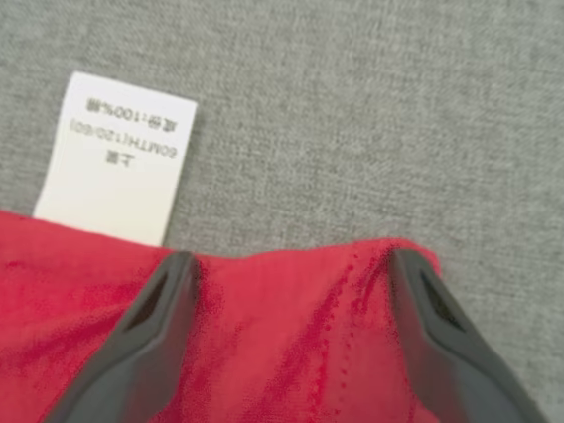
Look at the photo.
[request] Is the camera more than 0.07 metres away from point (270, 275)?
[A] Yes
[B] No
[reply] [A]
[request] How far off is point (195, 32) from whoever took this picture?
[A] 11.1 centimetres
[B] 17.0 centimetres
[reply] [A]
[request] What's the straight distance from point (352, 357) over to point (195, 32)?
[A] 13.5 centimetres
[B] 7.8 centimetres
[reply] [B]
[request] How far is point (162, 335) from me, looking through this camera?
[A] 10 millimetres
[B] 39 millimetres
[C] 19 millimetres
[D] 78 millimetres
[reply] [D]
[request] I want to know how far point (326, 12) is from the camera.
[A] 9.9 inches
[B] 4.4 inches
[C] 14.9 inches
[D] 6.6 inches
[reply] [B]
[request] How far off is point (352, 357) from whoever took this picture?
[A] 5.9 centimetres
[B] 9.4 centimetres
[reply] [B]
